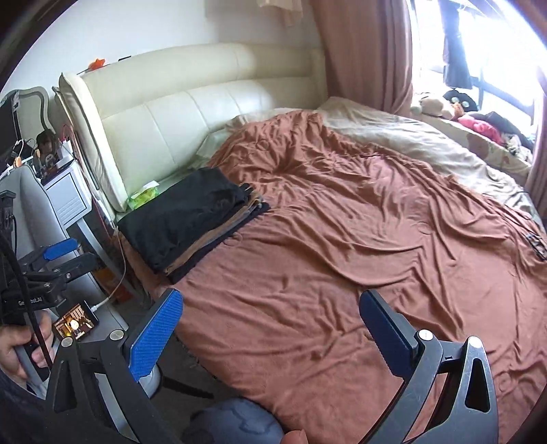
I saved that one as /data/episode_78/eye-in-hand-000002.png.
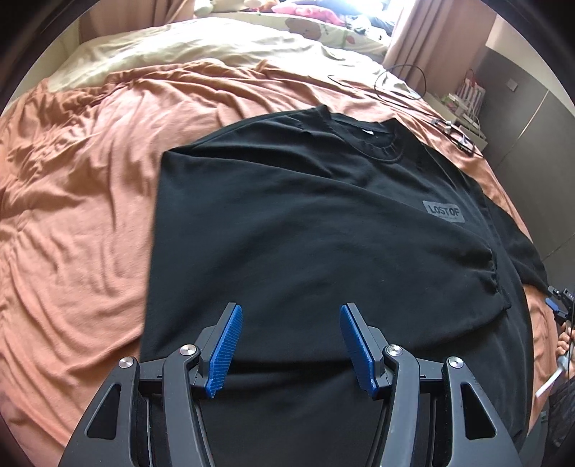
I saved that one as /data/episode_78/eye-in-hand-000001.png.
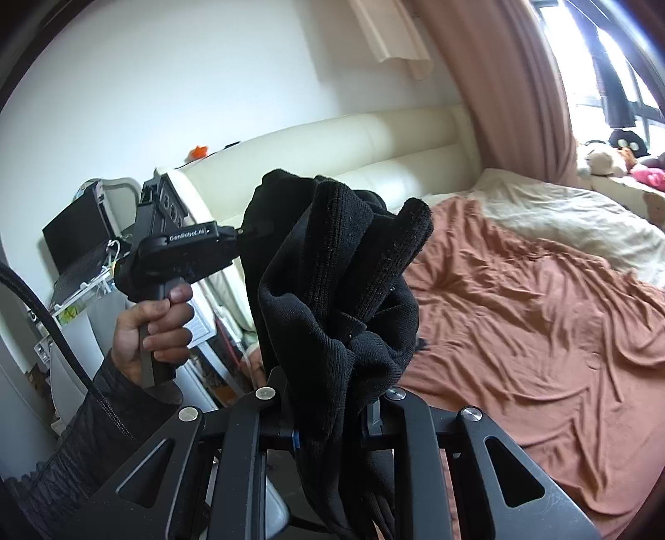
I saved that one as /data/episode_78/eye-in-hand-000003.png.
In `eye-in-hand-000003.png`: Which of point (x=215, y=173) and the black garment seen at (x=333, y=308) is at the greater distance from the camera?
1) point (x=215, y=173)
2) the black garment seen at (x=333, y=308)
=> 1) point (x=215, y=173)
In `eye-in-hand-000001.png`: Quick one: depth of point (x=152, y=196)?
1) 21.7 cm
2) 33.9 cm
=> 1) 21.7 cm
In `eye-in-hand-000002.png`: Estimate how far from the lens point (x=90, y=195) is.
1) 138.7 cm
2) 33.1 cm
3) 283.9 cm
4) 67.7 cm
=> 4) 67.7 cm
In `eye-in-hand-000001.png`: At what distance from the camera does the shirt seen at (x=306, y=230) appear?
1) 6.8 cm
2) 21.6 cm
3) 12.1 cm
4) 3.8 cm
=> 2) 21.6 cm
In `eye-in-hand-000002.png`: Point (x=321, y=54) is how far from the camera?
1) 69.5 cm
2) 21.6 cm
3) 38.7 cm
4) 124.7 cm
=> 4) 124.7 cm
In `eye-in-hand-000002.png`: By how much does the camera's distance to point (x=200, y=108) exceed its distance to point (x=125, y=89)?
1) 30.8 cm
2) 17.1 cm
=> 1) 30.8 cm
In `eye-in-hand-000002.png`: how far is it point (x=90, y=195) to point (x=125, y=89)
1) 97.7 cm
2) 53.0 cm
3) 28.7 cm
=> 2) 53.0 cm
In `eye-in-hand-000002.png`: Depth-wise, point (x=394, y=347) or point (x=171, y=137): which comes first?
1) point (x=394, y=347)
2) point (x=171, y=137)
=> 1) point (x=394, y=347)
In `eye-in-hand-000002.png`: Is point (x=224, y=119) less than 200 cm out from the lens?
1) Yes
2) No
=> 1) Yes
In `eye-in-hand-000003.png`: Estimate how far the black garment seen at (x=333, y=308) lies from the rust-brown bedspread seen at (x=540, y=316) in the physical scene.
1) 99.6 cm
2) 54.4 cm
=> 2) 54.4 cm
